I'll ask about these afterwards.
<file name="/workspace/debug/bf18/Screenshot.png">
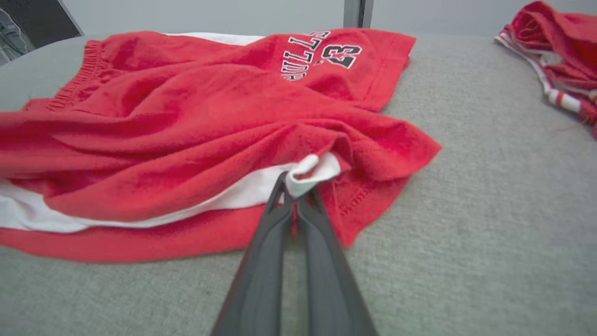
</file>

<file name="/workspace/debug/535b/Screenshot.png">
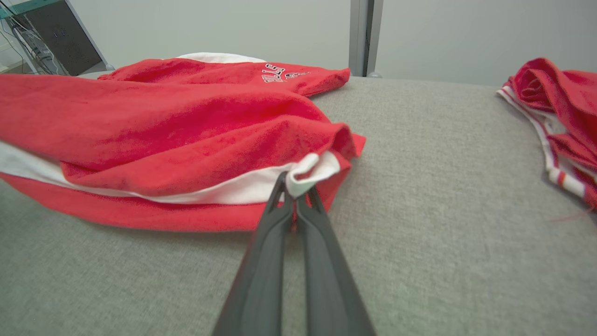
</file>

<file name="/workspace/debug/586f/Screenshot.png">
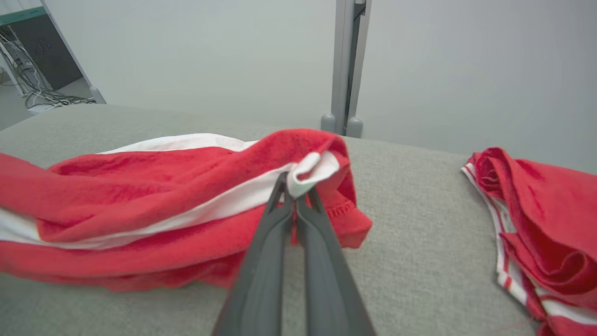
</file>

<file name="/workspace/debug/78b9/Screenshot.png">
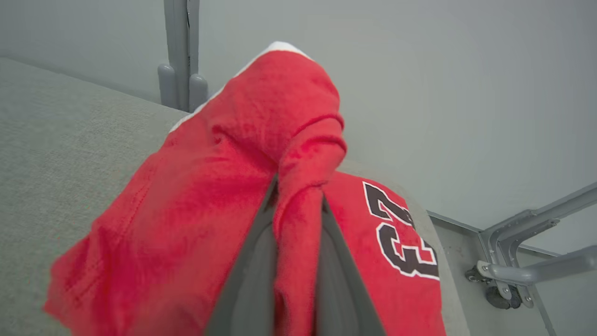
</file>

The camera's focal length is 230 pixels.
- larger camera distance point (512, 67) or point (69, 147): point (512, 67)
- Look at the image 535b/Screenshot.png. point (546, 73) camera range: 18.6 cm
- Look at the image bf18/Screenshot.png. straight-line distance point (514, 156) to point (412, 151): 7.2 cm
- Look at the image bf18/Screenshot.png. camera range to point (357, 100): 15.7 cm
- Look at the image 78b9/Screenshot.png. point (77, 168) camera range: 18.0 cm
